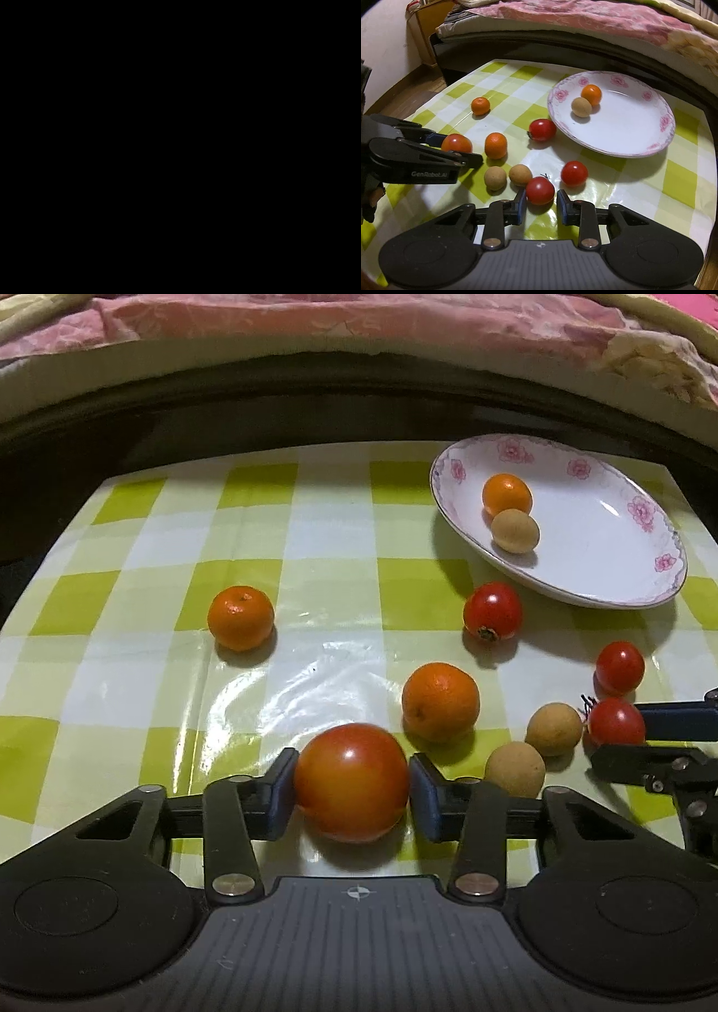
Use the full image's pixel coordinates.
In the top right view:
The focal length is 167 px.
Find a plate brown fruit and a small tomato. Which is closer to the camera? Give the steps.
Plate brown fruit: pixel (581, 107), depth ~ 21.8 cm
Small tomato: pixel (540, 190), depth ~ 14.0 cm
Comparison: 14.0 < 21.8
Answer: small tomato
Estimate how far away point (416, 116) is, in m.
0.299
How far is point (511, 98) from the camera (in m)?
0.292
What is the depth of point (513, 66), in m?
0.376
